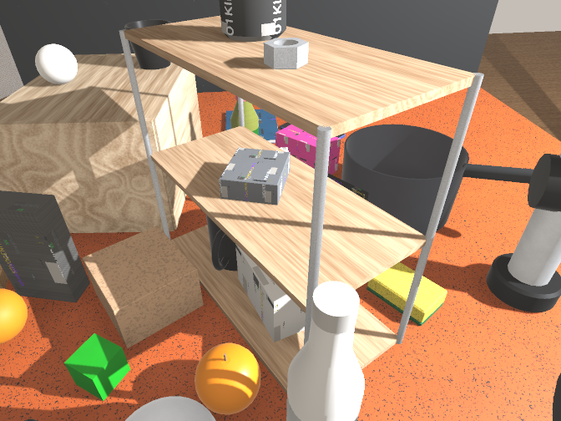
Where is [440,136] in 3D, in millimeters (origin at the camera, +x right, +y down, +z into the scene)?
(287, -133, 721)

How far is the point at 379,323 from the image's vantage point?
0.511 meters

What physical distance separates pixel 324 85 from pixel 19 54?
1.214 meters

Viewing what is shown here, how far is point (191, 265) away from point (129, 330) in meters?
0.108

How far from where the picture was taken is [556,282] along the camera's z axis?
0.536 m

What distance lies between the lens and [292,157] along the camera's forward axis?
21.06 inches

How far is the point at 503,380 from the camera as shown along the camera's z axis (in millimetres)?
460

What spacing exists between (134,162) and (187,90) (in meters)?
0.269

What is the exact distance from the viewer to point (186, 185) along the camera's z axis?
47.7cm

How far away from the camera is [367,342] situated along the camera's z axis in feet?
1.600

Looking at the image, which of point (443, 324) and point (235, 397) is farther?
point (443, 324)

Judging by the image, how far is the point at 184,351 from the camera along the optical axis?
482 mm

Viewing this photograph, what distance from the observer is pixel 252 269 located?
1.596ft

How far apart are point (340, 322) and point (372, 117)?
0.427 ft

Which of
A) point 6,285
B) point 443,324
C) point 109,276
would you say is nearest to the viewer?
point 109,276

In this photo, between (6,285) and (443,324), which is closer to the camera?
(443,324)

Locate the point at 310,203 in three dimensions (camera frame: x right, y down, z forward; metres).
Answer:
(0.034, -0.008, 0.447)
